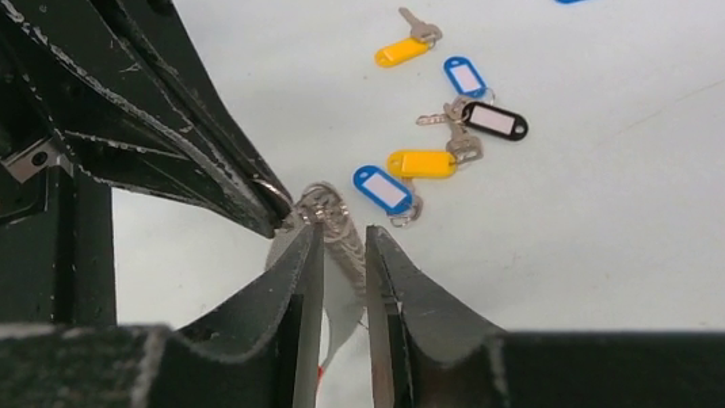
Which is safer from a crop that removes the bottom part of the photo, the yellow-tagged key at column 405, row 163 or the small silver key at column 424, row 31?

the small silver key

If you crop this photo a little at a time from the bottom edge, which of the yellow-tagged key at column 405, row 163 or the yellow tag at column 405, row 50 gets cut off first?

the yellow-tagged key

